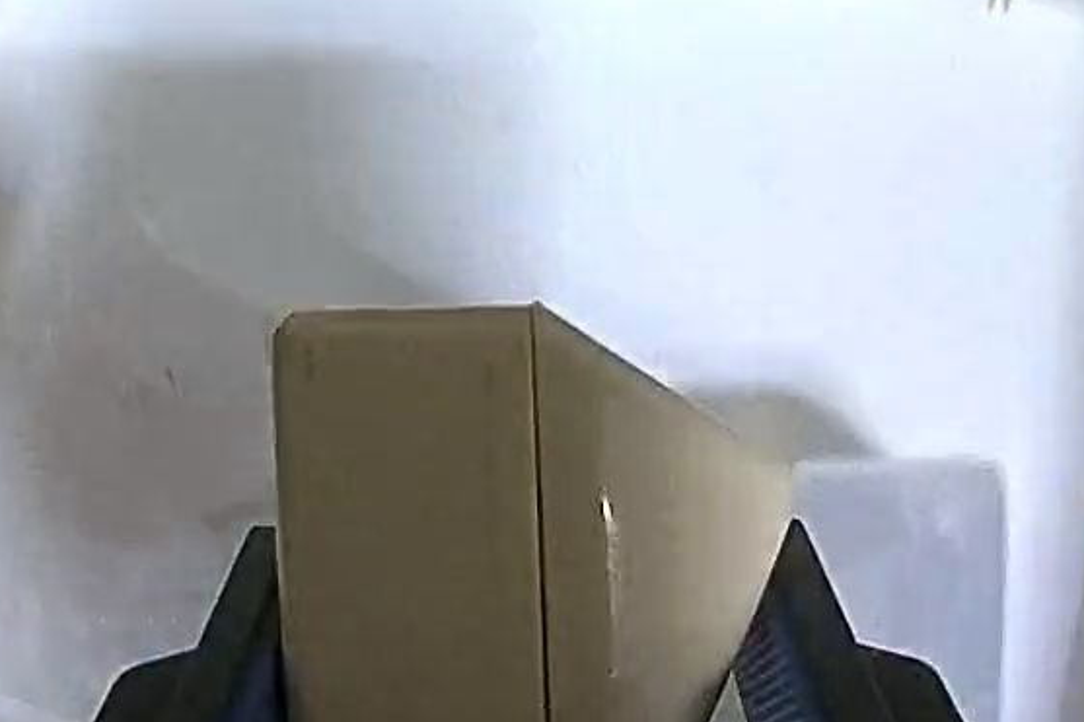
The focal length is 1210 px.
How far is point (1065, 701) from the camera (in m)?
0.20
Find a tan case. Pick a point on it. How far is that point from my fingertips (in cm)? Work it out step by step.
Where the fingertips would meet: pixel (540, 578), depth ~ 12.9 cm
Tan case: pixel (514, 625), depth ~ 9.2 cm
Forward = object depth - fingertip depth = 9.2 - 12.9 = -3.7 cm
Right of the fingertips ~ -0.2 cm
Down from the fingertips ~ -0.6 cm
Straight-line distance = sqrt(forward**2 + right**2 + down**2) = sqrt((-3.7)**2 + (-0.2)**2 + (-0.6)**2) = 3.8 cm
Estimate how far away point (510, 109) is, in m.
0.25
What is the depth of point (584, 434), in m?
0.10
